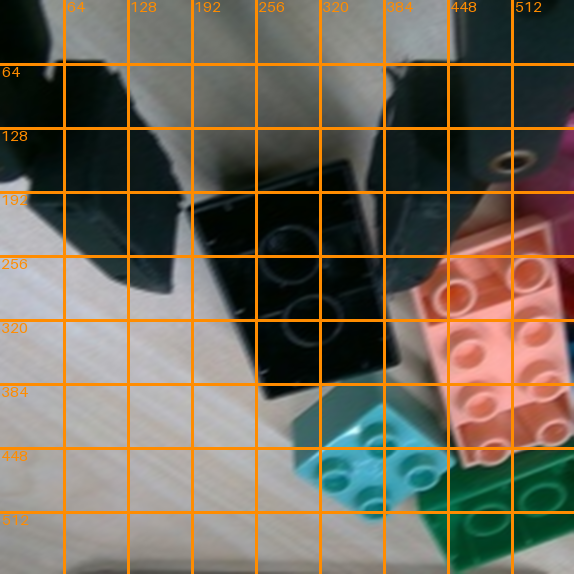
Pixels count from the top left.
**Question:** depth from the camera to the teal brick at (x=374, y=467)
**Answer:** ~13.9 cm.

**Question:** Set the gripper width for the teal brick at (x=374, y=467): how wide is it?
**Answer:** ~3.7 cm.

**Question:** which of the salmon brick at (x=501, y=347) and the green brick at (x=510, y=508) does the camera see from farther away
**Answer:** The green brick.

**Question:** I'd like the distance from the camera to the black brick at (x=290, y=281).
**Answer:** ~9.3 cm.

